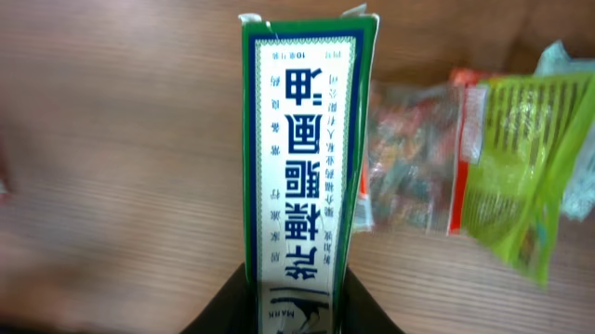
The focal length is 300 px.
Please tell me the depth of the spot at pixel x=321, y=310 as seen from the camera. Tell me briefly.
Roughly 7.7 centimetres from the viewpoint.
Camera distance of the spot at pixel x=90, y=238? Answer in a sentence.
It's 33.9 centimetres away.
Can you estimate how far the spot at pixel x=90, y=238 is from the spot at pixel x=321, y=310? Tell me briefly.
35.8 centimetres or so.
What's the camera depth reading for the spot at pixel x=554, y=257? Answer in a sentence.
It's about 27.6 centimetres away.
